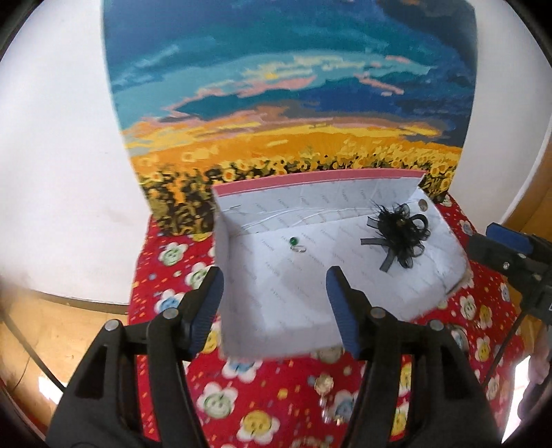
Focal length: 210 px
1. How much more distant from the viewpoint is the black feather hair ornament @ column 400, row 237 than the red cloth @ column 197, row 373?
2.6 inches
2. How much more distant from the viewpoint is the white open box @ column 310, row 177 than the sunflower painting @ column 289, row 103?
1.3 inches
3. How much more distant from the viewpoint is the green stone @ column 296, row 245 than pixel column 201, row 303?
6.9 inches
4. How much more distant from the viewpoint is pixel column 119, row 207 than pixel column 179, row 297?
3.1 inches
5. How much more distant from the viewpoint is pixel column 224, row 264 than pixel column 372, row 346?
6.3 inches
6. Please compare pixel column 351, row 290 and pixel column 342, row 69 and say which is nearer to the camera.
Pixel column 351, row 290
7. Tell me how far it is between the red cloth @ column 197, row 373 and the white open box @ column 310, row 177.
9.3 inches
